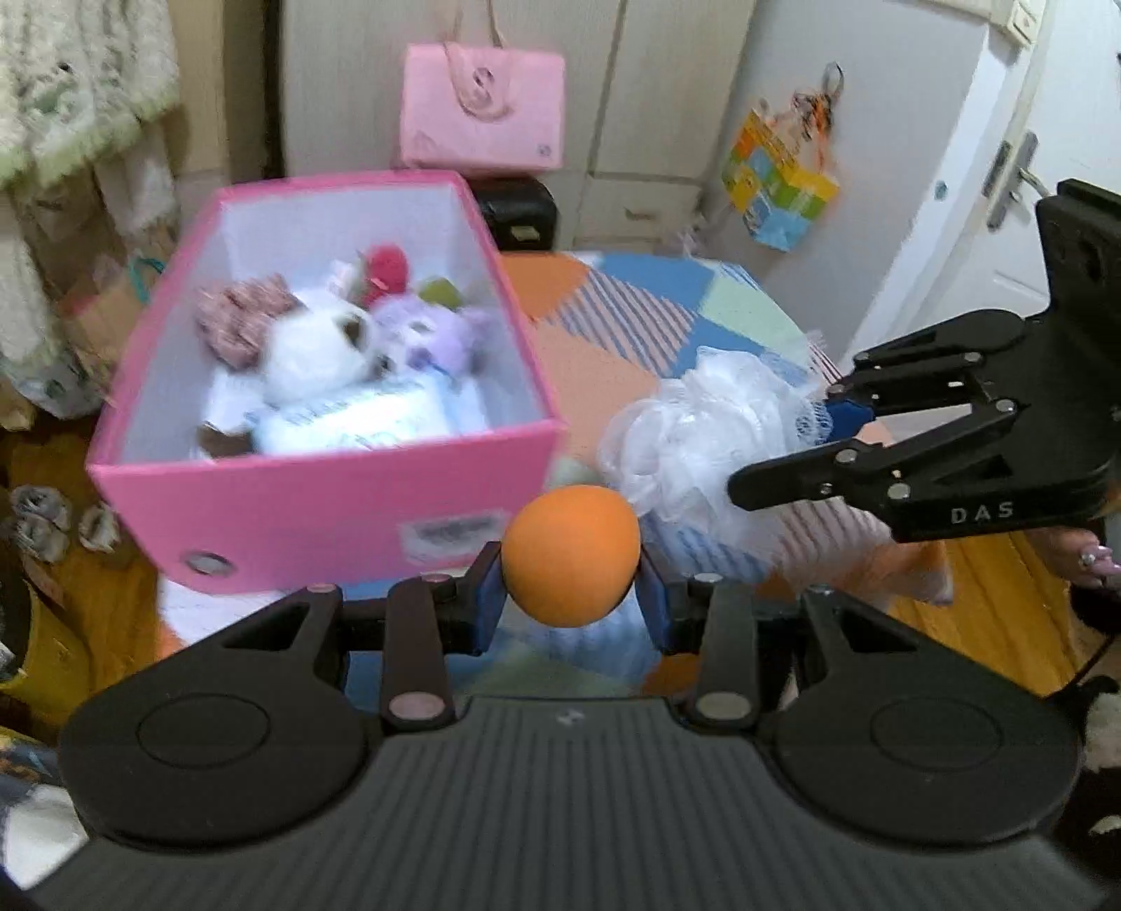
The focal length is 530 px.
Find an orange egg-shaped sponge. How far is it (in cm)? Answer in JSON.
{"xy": [569, 549], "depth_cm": 13.4}
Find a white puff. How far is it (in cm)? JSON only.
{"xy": [309, 355], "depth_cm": 27.7}
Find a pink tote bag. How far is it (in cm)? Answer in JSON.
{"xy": [476, 108], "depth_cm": 85.2}
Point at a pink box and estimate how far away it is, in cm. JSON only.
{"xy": [251, 523], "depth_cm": 19.2}
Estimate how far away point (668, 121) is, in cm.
111.8
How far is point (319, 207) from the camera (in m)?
0.360
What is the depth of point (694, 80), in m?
1.046
